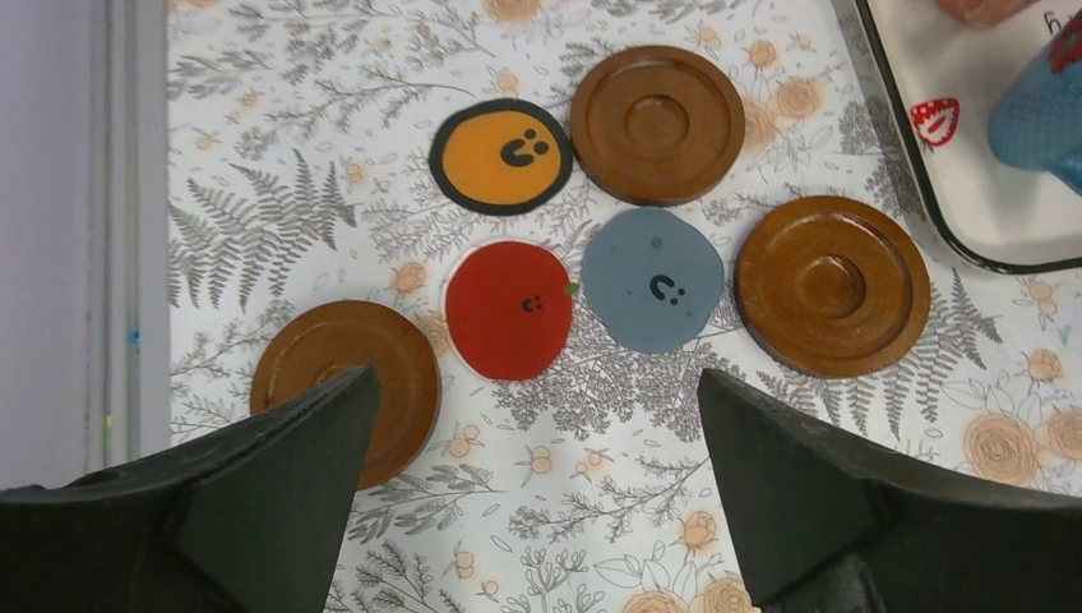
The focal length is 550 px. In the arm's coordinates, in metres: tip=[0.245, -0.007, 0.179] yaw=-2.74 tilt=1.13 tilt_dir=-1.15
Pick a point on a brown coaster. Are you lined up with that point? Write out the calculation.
Brown coaster: pixel (832, 284)
Where the gripper would land if lowered vertically: (551, 422)
Offset right in the image ≈ 0.166 m
Offset up in the image ≈ 0.078 m
Image right, in the arm's axes = (cos(yaw), sin(yaw)) = (cos(-2.74), sin(-2.74)) = (-0.920, -0.391)
Image up, in the arm's axes = (-sin(yaw), cos(yaw)) = (0.391, -0.920)
Move = offset right × image right + offset up × image up = 0.166 × (-0.920, -0.391) + 0.078 × (0.391, -0.920) = (-0.122, -0.137) m
Target = tip + move = (0.245, -0.007) + (-0.122, -0.137) = (0.123, -0.144) m
Distance to move = √((-0.122)² + (-0.137)²) = 0.183 m
Lined up (within 0.02 m)? 0.183 ≥ 0.02, so no
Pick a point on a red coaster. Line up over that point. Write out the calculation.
Red coaster: pixel (508, 287)
Where the gripper would land if lowered vertically: (551, 422)
Offset right in the image ≈ -0.026 m
Offset up in the image ≈ 0.079 m
Image right, in the arm's axes = (cos(yaw), sin(yaw)) = (cos(-2.74), sin(-2.74)) = (-0.920, -0.391)
Image up, in the arm's axes = (-sin(yaw), cos(yaw)) = (0.391, -0.920)
Move = offset right × image right + offset up × image up = -0.026 × (-0.920, -0.391) + 0.079 × (0.391, -0.920) = (0.055, -0.063) m
Target = tip + move = (0.245, -0.007) + (0.055, -0.063) = (0.300, -0.070) m
Distance to move = √(0.055² + (-0.063)²) = 0.084 m
Lined up to begin with (within 0.02 m)? 0.084 ≥ 0.02, so no
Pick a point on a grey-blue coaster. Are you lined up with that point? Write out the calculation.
Grey-blue coaster: pixel (651, 262)
Where the gripper would land if lowered vertically: (551, 422)
Offset right in the image ≈ 0.061 m
Offset up in the image ≈ 0.095 m
Image right, in the arm's axes = (cos(yaw), sin(yaw)) = (cos(-2.74), sin(-2.74)) = (-0.920, -0.391)
Image up, in the arm's axes = (-sin(yaw), cos(yaw)) = (0.391, -0.920)
Move = offset right × image right + offset up × image up = 0.061 × (-0.920, -0.391) + 0.095 × (0.391, -0.920) = (-0.019, -0.111) m
Target = tip + move = (0.245, -0.007) + (-0.019, -0.111) = (0.226, -0.118) m
Distance to move = √((-0.019)² + (-0.111)²) = 0.113 m
Lined up (within 0.02 m)? 0.113 ≥ 0.02, so no
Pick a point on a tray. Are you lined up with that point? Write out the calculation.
Tray: pixel (1004, 216)
Where the gripper would land if lowered vertically: (551, 422)
Offset right in the image ≈ 0.274 m
Offset up in the image ≈ 0.120 m
Image right, in the arm's axes = (cos(yaw), sin(yaw)) = (cos(-2.74), sin(-2.74)) = (-0.920, -0.391)
Image up, in the arm's axes = (-sin(yaw), cos(yaw)) = (0.391, -0.920)
Move = offset right × image right + offset up × image up = 0.274 × (-0.920, -0.391) + 0.120 × (0.391, -0.920) = (-0.205, -0.218) m
Target = tip + move = (0.245, -0.007) + (-0.205, -0.218) = (0.040, -0.225) m
Distance to move = √((-0.205)² + (-0.218)²) = 0.299 m
Lined up (within 0.02 m)? 0.299 ≥ 0.02, so no
